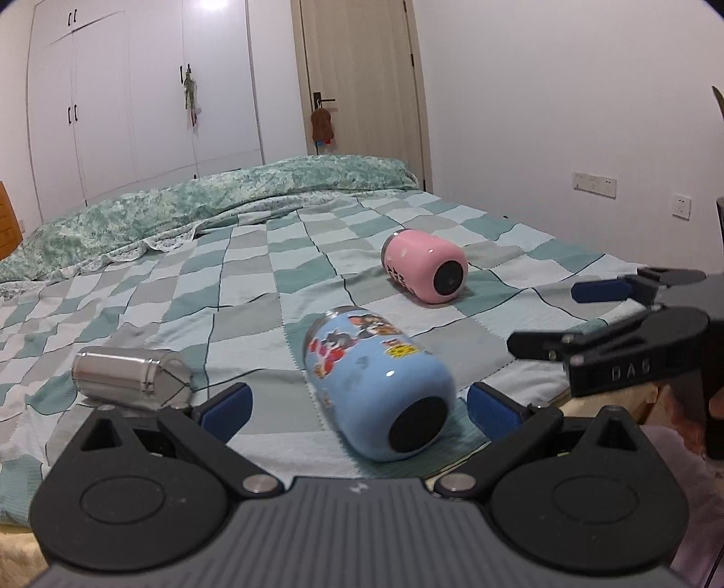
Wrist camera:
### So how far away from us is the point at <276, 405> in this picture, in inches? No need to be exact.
That's 11 inches.

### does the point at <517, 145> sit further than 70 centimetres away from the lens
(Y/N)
Y

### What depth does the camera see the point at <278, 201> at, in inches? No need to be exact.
40 inches from the camera.

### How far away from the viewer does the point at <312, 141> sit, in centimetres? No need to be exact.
Its depth is about 213 centimetres.

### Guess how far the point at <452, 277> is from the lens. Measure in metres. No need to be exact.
The depth is 0.42 metres.

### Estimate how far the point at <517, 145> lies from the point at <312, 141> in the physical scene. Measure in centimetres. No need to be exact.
It comes to 134 centimetres.

